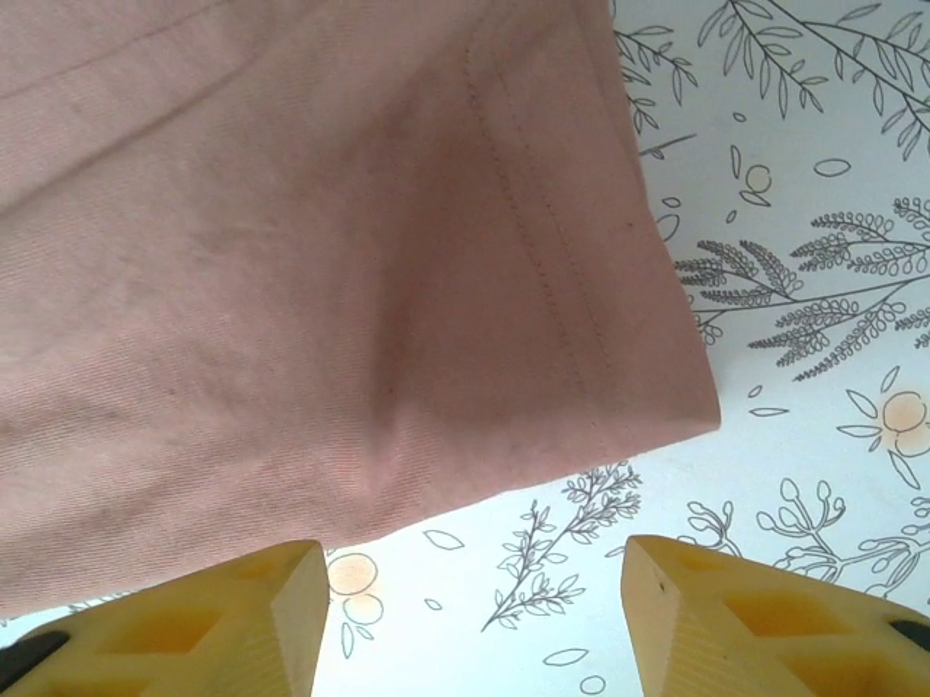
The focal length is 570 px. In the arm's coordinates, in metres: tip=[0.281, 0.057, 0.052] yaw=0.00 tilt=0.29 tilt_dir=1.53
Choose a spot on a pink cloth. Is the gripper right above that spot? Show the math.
Pink cloth: pixel (340, 289)
Going straight down, the gripper lands at: (471, 475)
Offset right in the picture ≈ -0.029 m
Offset up in the picture ≈ 0.044 m
Picture right, in the arm's axes = (cos(yaw), sin(yaw)) = (cos(0.00), sin(0.00)) = (1.000, 0.000)
Picture up, in the arm's axes = (-sin(yaw), cos(yaw)) = (0.000, 1.000)
Move = offset right · picture right + offset up · picture up = -0.029 · (1.000, 0.000) + 0.044 · (0.000, 1.000) = (-0.029, 0.044) m
Goal = tip + move = (0.281, 0.057) + (-0.029, 0.044) = (0.252, 0.101) m
Distance to move = √((-0.029)² + 0.044²) = 0.053 m
Lined up (within 0.02 m)? 0.053 ≥ 0.02, so no
